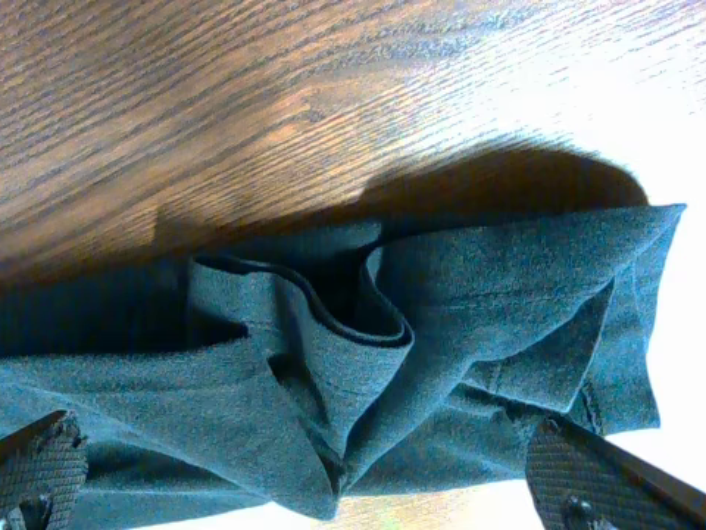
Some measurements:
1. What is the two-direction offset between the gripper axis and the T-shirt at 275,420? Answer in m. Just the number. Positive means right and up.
-0.011, -0.052
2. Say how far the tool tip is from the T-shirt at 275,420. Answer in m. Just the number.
0.081
